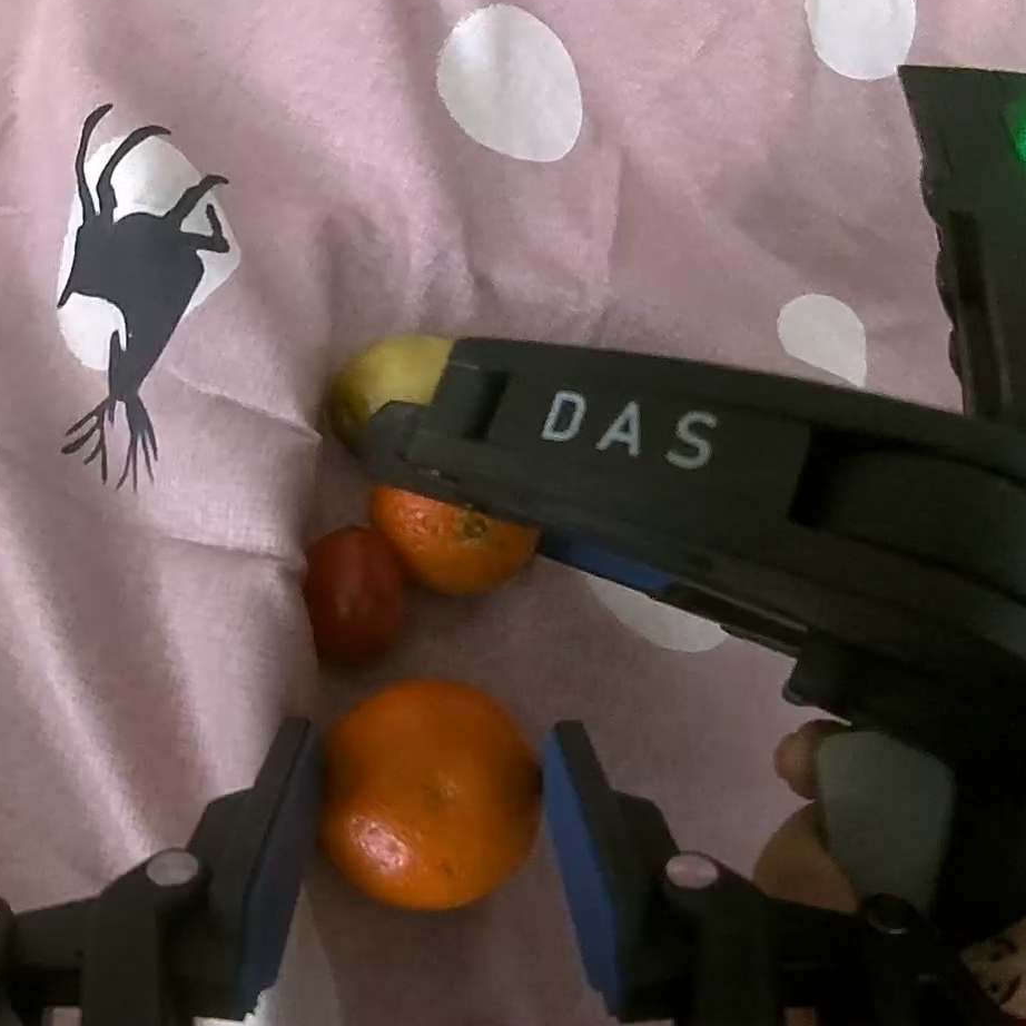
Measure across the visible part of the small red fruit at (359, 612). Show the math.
Actual size: about 3.1 cm
Endpoints: (341, 529), (371, 662)
Size in pixels = sqrt((371 - 341)^2 + (662 - 529)^2) = 136 px
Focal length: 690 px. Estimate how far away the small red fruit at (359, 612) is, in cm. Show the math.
Depth = focal length * actual size / size in pixels = 690 * 3.1 / 136 = 15.7 cm
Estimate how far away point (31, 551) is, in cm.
14.0
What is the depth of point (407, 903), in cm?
11.7
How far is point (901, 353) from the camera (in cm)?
29.5
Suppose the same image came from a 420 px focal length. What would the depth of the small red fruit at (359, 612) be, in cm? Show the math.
Depth = focal length * actual size / size in pixels = 420 * 3.1 / 136 = 9.6 cm
